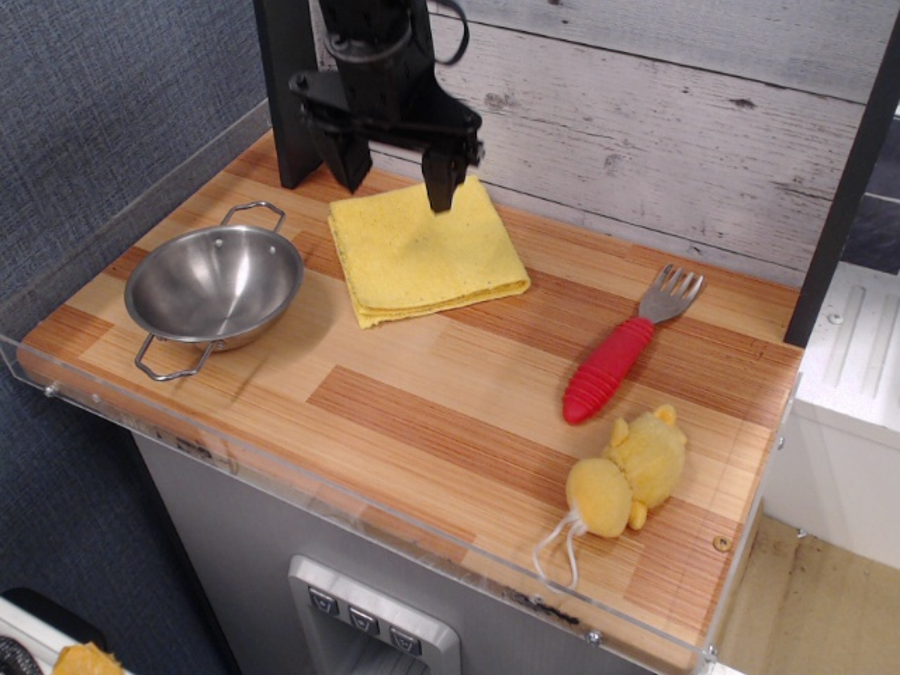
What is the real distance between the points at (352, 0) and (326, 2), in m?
0.013
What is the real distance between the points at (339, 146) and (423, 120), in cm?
6.0
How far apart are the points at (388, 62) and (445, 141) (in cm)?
5.2
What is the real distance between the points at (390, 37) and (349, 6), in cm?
2.2
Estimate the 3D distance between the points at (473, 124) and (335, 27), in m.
0.077
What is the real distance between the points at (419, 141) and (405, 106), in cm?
2.6
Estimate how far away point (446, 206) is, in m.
0.459
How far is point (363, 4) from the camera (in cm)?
36.1
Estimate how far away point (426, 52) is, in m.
0.419
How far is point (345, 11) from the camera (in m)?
0.367
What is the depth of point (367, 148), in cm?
48.2
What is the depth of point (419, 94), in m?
0.420
